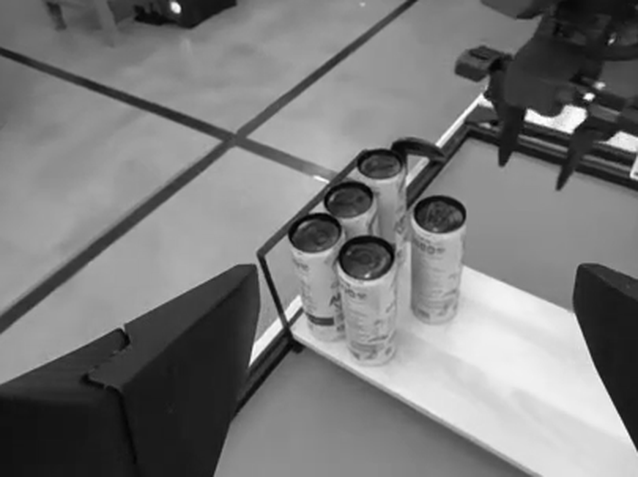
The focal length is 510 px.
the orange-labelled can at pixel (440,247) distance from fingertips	420 millimetres
